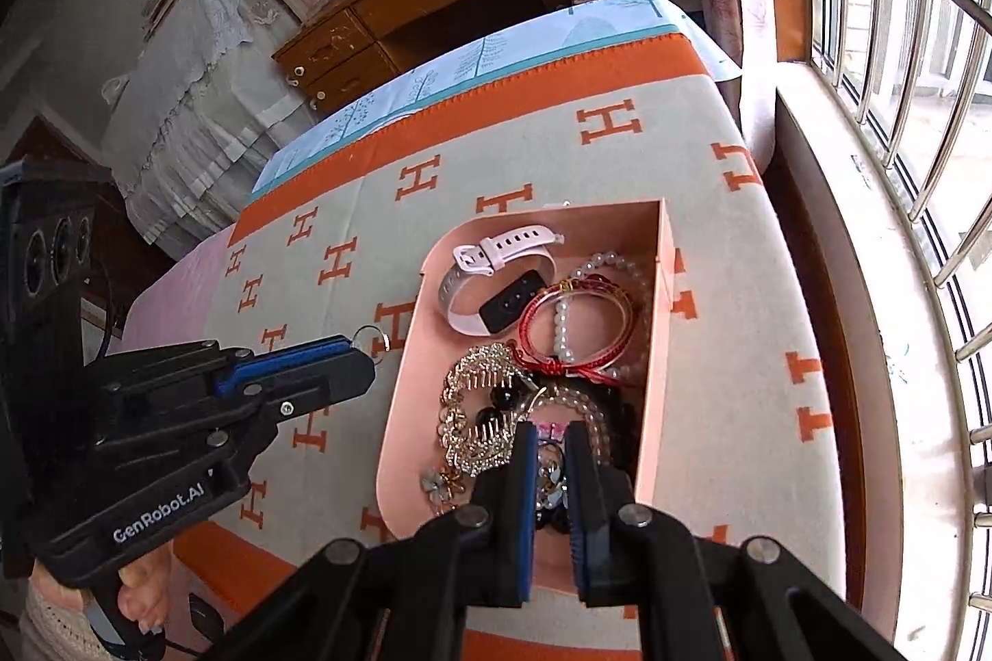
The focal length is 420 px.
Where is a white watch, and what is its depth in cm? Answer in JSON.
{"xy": [485, 258], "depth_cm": 20.4}
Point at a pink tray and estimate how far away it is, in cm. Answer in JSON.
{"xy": [633, 230], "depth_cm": 21.1}
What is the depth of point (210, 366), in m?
0.13
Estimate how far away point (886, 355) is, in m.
0.45
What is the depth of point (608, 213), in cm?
20.4
